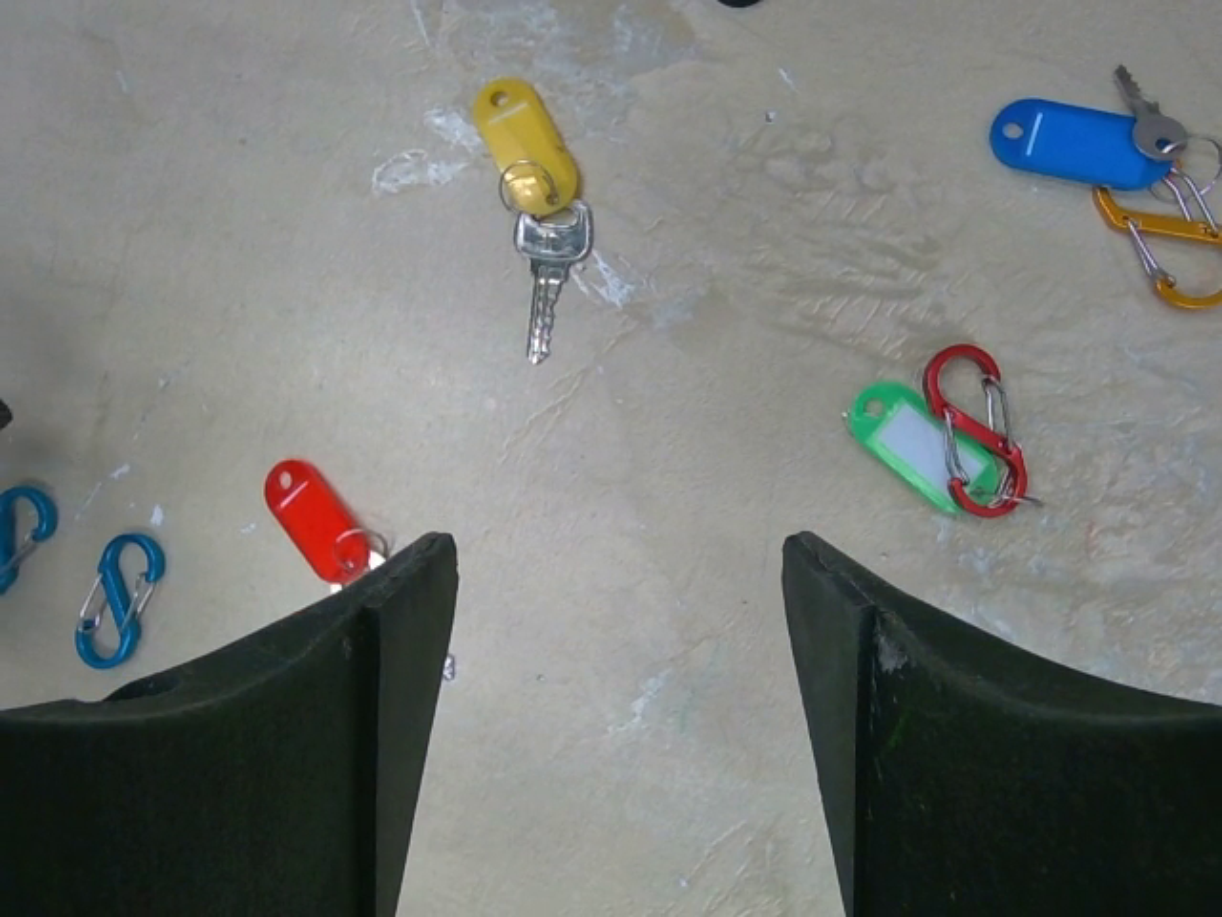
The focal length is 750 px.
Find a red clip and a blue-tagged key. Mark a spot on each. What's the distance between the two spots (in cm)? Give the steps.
Red clip: pixel (999, 444), depth ≈ 21.7 cm
Blue-tagged key: pixel (1045, 138), depth ≈ 21.5 cm
Difference across the image ≈ 9.0 cm
Depth difference = 21.7 - 21.5 = 0.2 cm
Straight-line distance = √(difference across the image² + depth difference²) = √(9.0² + 0.2²) = 9.0 cm
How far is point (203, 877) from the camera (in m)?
0.065
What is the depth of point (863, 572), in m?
0.118
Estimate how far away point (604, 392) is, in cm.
24.3
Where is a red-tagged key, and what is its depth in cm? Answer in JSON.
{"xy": [298, 495], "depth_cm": 25.8}
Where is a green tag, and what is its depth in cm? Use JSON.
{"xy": [892, 421], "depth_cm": 22.5}
